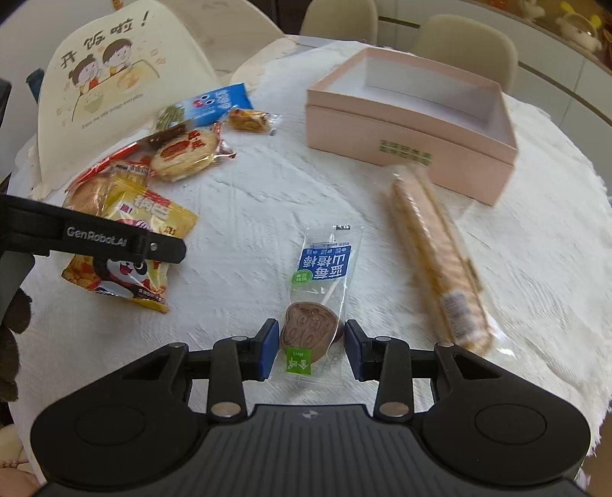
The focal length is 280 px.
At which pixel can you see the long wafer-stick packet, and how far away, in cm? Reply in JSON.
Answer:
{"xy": [436, 260], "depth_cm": 16.6}

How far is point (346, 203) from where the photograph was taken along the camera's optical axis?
0.235 m

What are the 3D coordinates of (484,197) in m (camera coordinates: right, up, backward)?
(0.164, 0.057, -0.227)

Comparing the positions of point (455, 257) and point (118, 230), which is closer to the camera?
point (118, 230)

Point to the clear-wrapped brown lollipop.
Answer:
[307, 328]

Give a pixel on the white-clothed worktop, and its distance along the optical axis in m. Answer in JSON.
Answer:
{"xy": [260, 198], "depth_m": 0.243}

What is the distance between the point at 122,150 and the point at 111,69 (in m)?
0.195

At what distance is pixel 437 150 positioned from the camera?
0.716 ft

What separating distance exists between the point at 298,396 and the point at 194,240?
5.76 inches

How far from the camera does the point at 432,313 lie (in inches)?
6.72

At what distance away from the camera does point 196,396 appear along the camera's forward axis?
0.481 feet

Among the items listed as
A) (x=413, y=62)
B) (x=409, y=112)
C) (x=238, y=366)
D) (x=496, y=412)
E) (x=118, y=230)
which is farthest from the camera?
(x=413, y=62)

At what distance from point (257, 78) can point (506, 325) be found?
0.478 metres

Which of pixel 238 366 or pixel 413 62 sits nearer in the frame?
pixel 238 366

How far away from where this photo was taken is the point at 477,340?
13.4cm

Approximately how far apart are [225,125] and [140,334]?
0.267 metres

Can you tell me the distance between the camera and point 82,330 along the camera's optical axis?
17.6 centimetres

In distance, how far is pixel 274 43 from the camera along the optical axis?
50.9 cm

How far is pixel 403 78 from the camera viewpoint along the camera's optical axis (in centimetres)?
33.3

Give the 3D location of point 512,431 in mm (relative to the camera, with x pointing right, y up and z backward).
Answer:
(44, -37, -41)

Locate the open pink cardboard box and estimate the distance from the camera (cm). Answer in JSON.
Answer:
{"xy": [406, 138], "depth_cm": 22.4}
